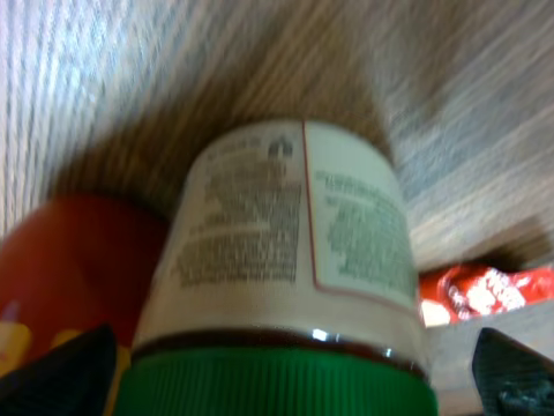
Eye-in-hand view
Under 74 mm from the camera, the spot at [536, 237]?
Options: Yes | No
No

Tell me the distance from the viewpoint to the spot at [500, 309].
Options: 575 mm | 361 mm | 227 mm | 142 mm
142 mm

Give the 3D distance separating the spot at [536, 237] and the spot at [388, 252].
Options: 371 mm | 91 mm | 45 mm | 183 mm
91 mm

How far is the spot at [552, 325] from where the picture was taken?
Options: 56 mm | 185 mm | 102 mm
185 mm

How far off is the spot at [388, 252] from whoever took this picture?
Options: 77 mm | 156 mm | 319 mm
77 mm

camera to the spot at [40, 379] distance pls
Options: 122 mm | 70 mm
70 mm

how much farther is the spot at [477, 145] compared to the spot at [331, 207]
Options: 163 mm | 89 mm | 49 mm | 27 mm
27 mm

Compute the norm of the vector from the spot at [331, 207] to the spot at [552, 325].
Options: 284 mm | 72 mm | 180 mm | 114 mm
180 mm

